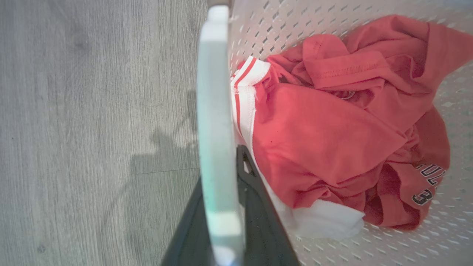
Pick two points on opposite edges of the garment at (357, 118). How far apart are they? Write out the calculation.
True span ≈ 18.5 cm
Opposite edges: (348, 35), (370, 222)
Span in pixels = √((370 − 348)² + (222 − 35)²) = 188 px
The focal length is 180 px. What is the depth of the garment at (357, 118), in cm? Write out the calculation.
Distance = focal length × true span ÷ span in pixels = 180 × 18.5 ÷ 188 = 17.7 cm
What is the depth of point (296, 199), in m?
0.172
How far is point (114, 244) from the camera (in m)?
0.211
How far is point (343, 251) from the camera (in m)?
0.160
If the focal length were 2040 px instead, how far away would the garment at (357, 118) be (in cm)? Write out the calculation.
Distance = focal length × true span ÷ span in pixels = 2040 × 18.5 ÷ 188 = 200.7 cm
